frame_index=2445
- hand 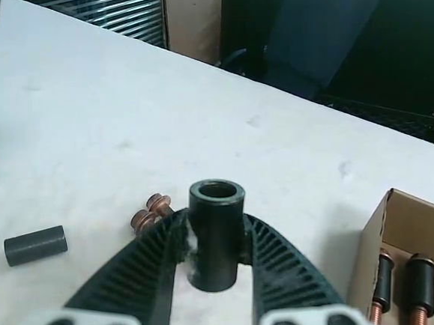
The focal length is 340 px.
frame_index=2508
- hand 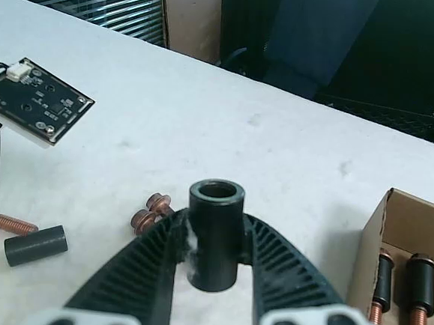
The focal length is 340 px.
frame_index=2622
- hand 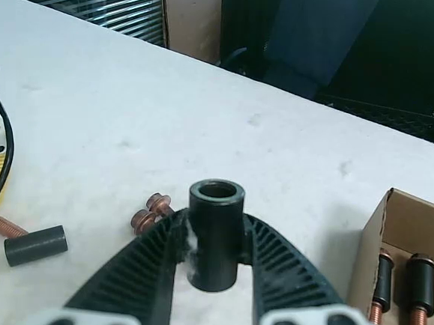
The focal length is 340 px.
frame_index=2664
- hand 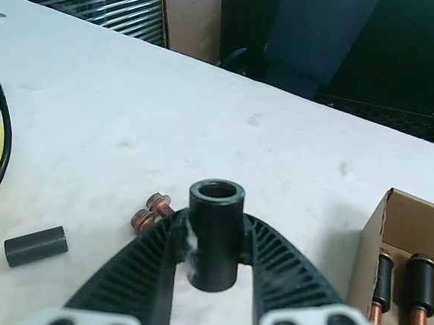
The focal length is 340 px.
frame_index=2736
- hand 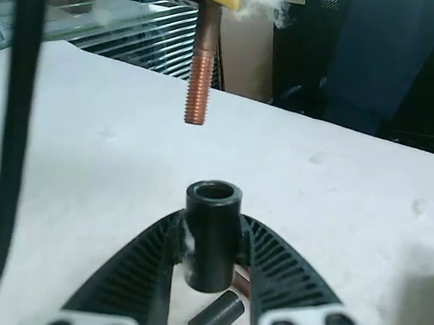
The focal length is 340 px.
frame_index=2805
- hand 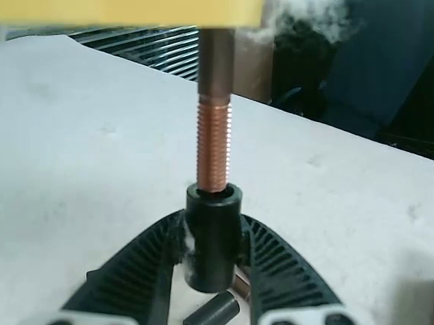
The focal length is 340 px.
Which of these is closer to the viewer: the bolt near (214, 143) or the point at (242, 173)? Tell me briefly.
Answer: Going with the bolt near (214, 143).
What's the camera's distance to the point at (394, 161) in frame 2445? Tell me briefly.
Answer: 37.1 centimeters, roughly.
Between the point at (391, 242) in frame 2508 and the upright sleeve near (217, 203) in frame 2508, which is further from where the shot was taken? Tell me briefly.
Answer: The point at (391, 242) in frame 2508 is farther.
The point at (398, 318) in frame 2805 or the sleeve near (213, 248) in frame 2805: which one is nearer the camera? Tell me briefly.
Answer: The sleeve near (213, 248) in frame 2805 is in front.
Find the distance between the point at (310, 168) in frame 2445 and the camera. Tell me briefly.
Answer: Looks like 34.0 centimeters.
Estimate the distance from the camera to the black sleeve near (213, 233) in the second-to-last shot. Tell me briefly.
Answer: Roughly 11.9 centimeters.
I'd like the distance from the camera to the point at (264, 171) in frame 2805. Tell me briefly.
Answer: 36.9 centimeters, roughly.
